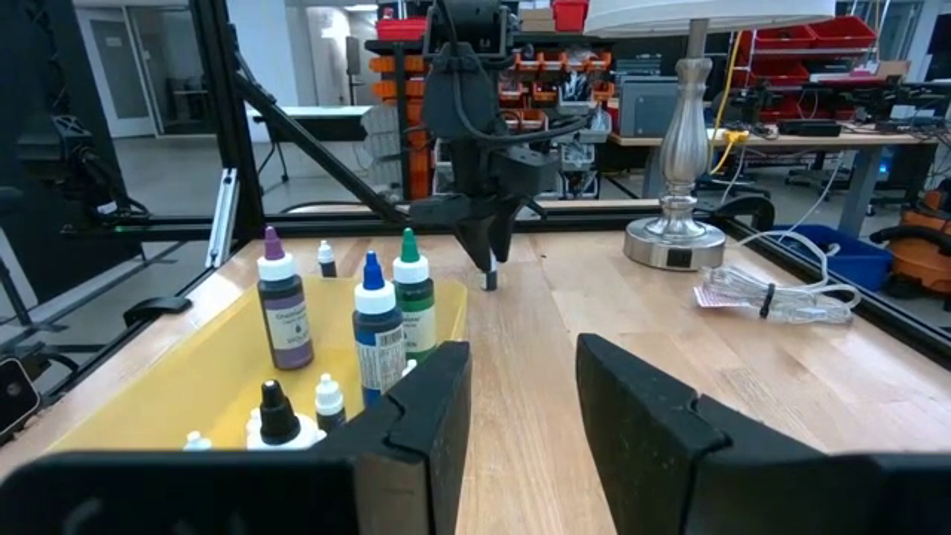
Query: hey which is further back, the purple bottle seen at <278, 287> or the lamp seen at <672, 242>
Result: the lamp
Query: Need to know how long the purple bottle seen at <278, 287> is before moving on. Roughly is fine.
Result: approx. 12 centimetres
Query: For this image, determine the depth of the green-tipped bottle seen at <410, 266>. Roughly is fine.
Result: approx. 36 centimetres
